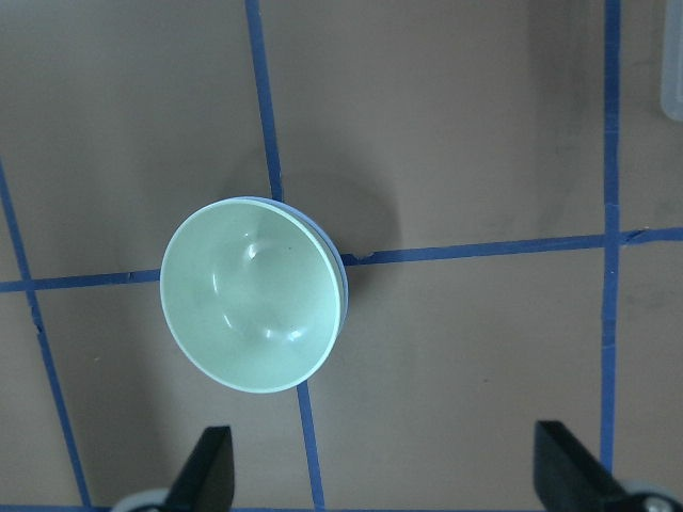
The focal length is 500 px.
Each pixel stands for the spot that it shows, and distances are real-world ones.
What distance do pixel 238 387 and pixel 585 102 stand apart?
1.031 ft

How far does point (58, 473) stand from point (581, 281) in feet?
1.695

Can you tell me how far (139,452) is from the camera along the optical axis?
0.471 metres

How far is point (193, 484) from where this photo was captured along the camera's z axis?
0.371ft

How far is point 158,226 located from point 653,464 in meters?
0.449

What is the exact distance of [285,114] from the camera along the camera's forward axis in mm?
374

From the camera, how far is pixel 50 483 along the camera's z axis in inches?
19.53

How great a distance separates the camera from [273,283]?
39.9 cm

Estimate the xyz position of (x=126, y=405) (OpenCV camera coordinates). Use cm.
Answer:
(-20.1, 13.9, 46.0)

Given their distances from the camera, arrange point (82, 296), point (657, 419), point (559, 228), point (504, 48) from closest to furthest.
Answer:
point (504, 48)
point (559, 228)
point (657, 419)
point (82, 296)

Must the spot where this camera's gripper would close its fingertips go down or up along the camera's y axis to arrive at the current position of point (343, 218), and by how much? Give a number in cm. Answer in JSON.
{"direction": "up", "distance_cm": 8.7}

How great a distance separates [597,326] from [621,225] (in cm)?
7.9

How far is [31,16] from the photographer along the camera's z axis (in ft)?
1.256

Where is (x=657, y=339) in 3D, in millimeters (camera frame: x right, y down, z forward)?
(238, 63, 374)

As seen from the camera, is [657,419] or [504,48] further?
[657,419]

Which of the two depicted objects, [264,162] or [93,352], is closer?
[264,162]

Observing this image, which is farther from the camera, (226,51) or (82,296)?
(82,296)

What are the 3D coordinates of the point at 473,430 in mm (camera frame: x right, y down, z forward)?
(108, 146, 415)

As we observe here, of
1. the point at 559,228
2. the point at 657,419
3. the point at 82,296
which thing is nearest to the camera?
the point at 559,228

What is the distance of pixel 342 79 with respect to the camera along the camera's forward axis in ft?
1.186

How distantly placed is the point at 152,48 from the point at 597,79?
0.322 meters

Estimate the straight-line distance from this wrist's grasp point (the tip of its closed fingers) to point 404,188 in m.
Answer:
0.242

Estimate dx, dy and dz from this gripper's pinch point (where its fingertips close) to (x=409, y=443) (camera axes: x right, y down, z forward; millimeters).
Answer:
(44, 103, 266)

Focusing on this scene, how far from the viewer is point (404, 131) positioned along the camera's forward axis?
36.4 centimetres

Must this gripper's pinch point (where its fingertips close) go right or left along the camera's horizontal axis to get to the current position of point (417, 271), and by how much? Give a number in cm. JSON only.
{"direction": "right", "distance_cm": 4.6}

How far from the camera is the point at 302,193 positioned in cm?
38.8

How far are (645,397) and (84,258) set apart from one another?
0.474 metres
